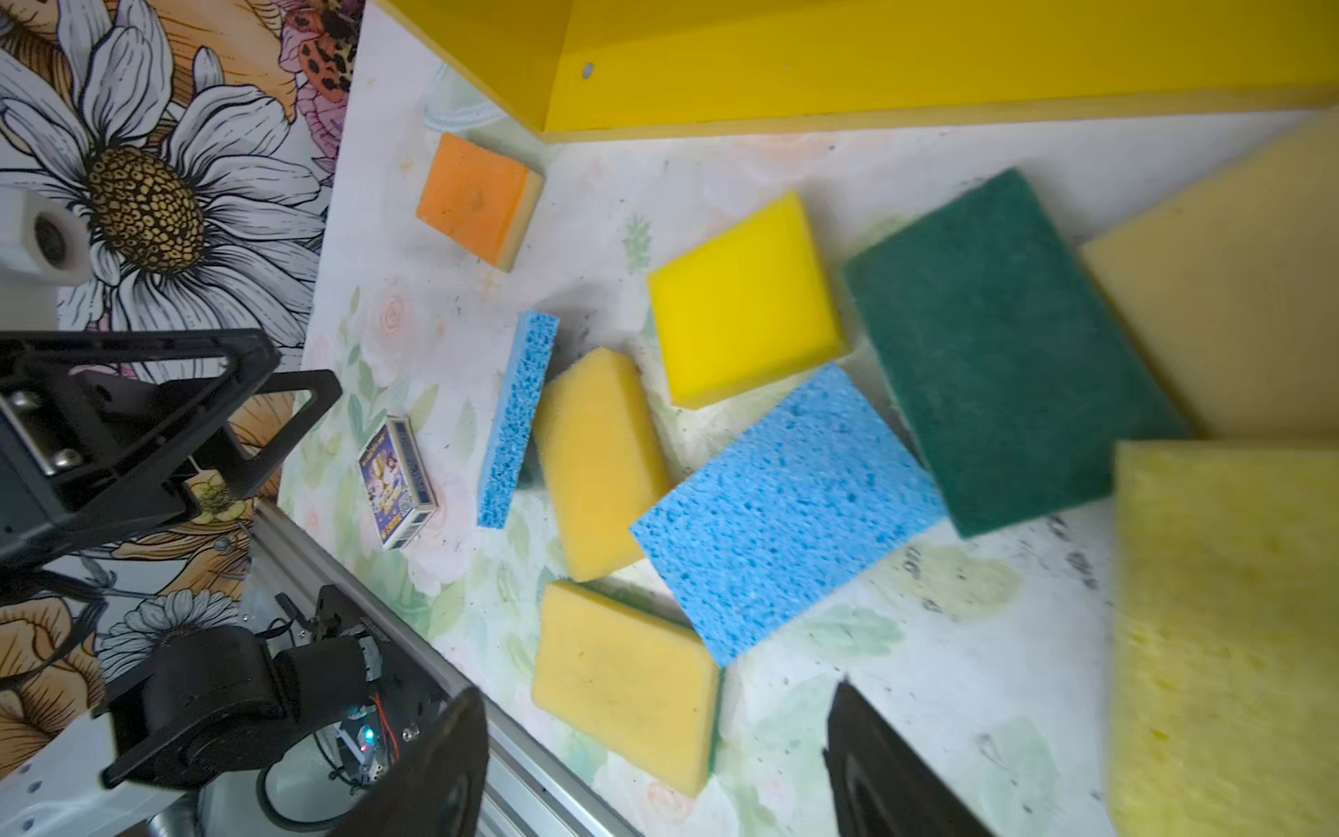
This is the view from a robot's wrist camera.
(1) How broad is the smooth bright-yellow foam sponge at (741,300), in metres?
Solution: roughly 0.084 m
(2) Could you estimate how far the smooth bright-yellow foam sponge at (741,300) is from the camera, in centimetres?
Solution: roughly 22.2 cm
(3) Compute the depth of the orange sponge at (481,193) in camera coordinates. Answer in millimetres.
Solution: roughly 345 mm
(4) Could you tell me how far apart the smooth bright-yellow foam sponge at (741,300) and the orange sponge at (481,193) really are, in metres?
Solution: roughly 0.237 m
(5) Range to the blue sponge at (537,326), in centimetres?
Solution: roughly 26.1 cm
